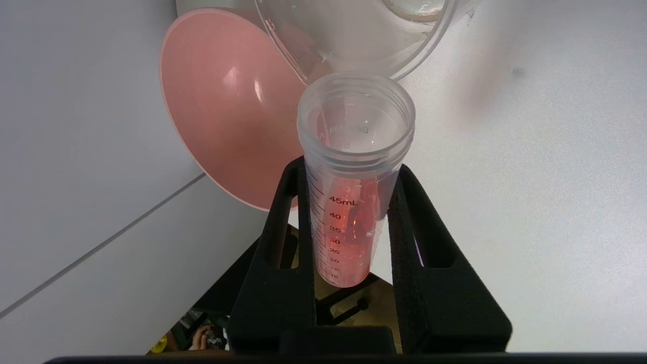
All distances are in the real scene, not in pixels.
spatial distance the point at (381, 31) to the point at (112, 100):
23.8 cm
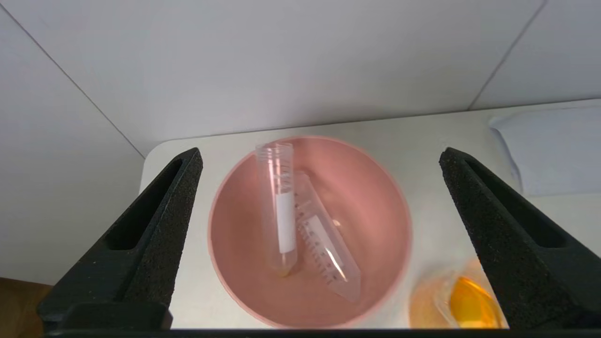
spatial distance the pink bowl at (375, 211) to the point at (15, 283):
129.2 cm
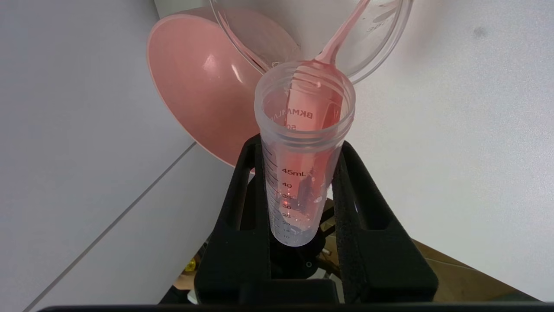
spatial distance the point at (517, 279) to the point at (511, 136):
19.9 cm
